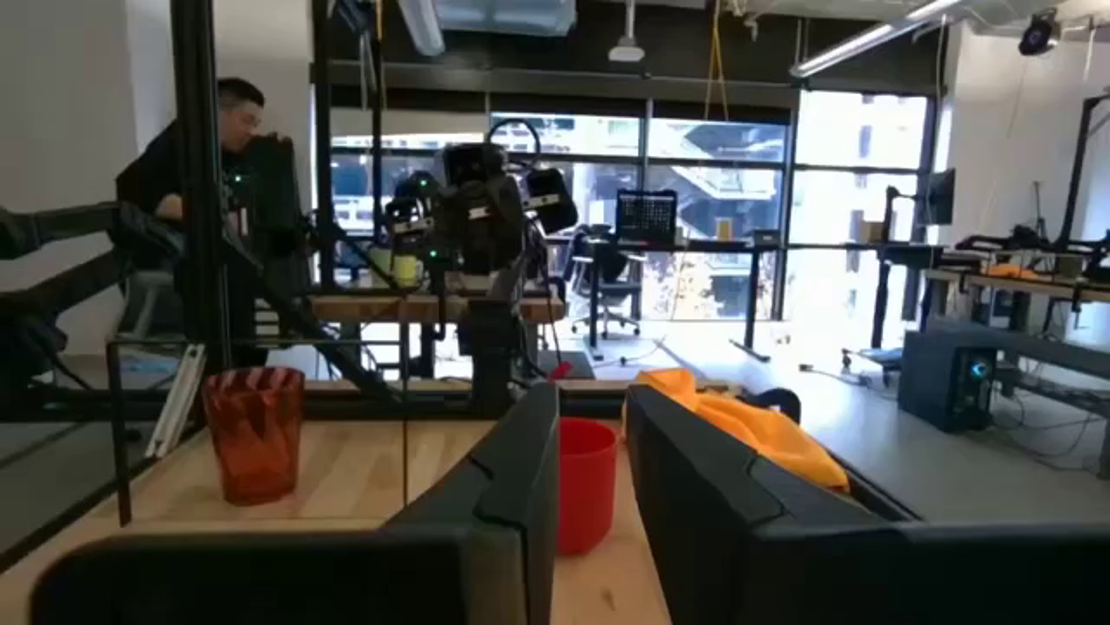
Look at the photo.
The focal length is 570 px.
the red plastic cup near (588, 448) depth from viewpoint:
51 cm
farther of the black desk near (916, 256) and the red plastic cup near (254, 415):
The black desk
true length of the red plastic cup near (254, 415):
13 cm
